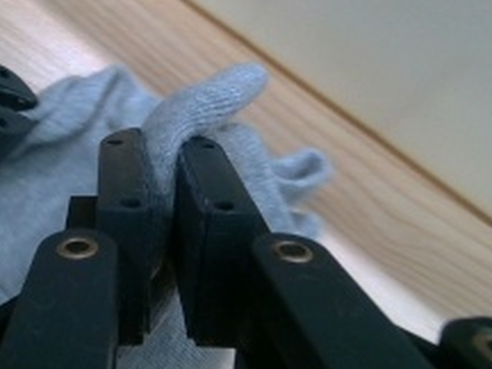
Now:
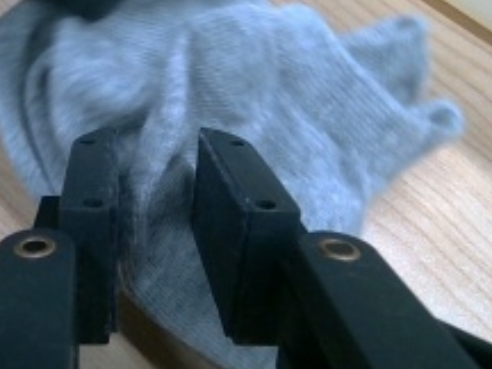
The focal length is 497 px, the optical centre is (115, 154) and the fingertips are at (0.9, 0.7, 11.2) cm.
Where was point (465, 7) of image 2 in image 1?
[345, 106]
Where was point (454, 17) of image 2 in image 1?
[337, 111]
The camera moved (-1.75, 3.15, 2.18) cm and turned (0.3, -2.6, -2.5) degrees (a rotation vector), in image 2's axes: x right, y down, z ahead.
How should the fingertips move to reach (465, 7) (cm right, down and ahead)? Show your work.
Same point in image 1: (345, 106)
Lens distortion: small
Corrected for the turn = (345, 106) rotated by (-0.3, 2.6, 2.5) degrees = (375, 118)
Disparity in y = 118 - 7 = 111 px
Pixels from centre = 118 - 154 = -36 px
Depth = (focal length · move down - pixels from centre · move ahead) / disparity = (497 · 3.15 - (-36) · 2.18) / 111 = (1565.55 - (-78.48)) / 111 = 1644.03 / 111 = 14.8 cm
Right of the camera = (x - centre x) · depth / focal length = (465 - 115) · 14.8 / 497 = 10.4 cm
Down from the camera = (y - centre y) · depth / focal length = (7 - 154) · 14.8 / 497 = -4.4 cm
Offset = (right, down, depth) - fingertips = (10.4, -4.4, 14.8) - (0.9, 0.7, 11.2) = (9.5, -5.1, 3.6) cm
Would closing now pinch that exact spot? no
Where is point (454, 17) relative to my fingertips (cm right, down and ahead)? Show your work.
Same point in image 1: (337, 111)
Lens distortion: small
Corrected for the turn = (337, 111) rotated by (-0.3, 2.6, 2.5) degrees = (366, 123)
Disparity in y = 123 - 17 = 106 px
Pixels from centre = 123 - 154 = -31 px
Depth = (focal length · move down - pixels from centre · move ahead) / disparity = (497 · 3.15 - (-31) · 2.18) / 106 = (1565.55 - (-67.58)) / 106 = 1633.13 / 106 = 15.4 cm
Right of the camera = (x - centre x) · depth / focal length = (454 - 115) · 15.4 / 497 = 10.5 cm
Down from the camera = (y - centre y) · depth / focal length = (17 - 154) · 15.4 / 497 = -4.2 cm
Offset = (right, down, depth) - fingertips = (10.5, -4.2, 15.4) - (0.9, 0.7, 11.2) = (9.6, -4.9, 4.2) cm
Would closing now pinch that exact spot? no
